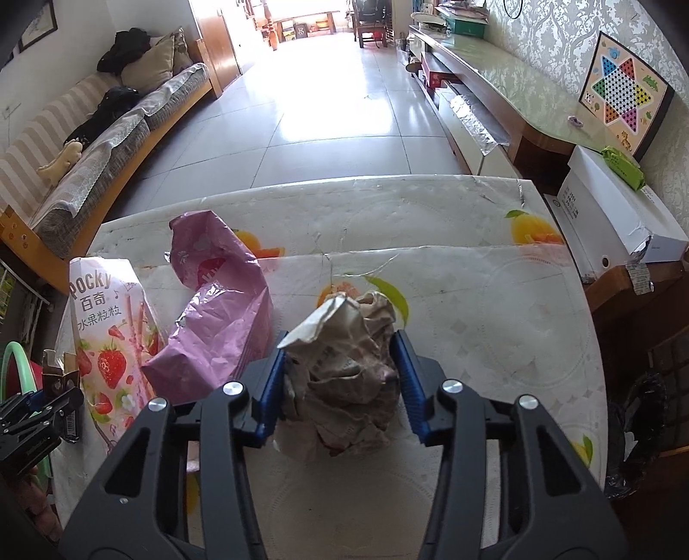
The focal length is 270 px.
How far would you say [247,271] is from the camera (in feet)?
0.450

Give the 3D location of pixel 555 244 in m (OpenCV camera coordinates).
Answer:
(0.169, -0.020, 0.160)

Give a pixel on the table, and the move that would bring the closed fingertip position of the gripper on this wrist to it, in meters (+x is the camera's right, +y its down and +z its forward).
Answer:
(495, 310), offset (0.093, -0.011, 0.013)

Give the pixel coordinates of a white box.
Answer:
(616,215)

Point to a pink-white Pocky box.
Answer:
[112,340]

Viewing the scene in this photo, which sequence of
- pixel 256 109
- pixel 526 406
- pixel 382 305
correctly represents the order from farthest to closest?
pixel 256 109, pixel 382 305, pixel 526 406

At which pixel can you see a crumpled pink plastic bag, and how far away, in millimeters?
(219, 314), 121 millimeters

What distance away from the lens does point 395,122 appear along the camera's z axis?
1082 millimetres

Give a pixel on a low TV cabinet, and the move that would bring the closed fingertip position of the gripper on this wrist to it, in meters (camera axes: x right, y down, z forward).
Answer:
(482, 90), offset (0.375, -0.521, 0.390)

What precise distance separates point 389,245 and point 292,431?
130 mm

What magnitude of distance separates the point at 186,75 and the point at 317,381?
2.060 metres

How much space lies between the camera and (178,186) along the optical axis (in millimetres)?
1019

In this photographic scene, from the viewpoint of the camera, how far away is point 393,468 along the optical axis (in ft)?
0.347

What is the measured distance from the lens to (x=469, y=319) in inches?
5.62

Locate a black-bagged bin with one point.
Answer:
(637, 430)

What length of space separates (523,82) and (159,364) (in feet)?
3.038

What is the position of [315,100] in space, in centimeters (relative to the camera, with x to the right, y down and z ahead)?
(-16.1, -98.5, 131.3)

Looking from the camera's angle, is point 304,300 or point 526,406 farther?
point 304,300

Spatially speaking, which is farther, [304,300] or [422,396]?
[304,300]

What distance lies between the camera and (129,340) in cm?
11.4

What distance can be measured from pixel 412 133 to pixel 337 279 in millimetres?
1079

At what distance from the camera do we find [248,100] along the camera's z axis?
1.492 m

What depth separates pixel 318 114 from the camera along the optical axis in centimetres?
119.7
